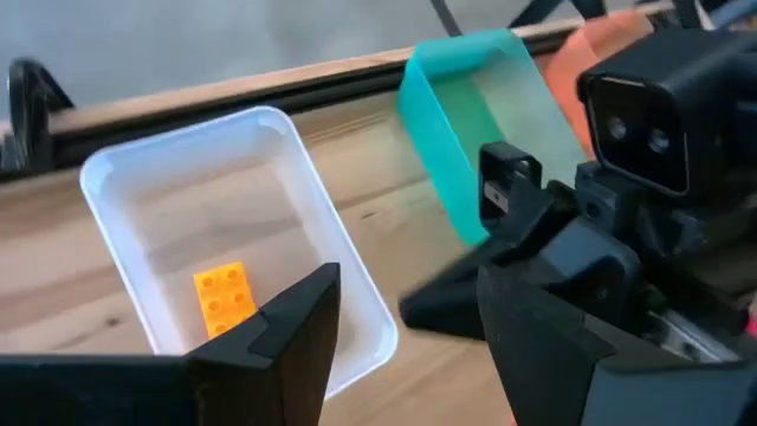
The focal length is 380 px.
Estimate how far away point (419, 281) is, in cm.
33.3
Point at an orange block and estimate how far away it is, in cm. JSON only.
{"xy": [225, 295], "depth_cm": 25.9}
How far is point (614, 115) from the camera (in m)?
0.138
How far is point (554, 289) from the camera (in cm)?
14.0
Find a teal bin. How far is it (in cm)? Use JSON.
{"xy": [474, 101], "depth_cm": 41.3}
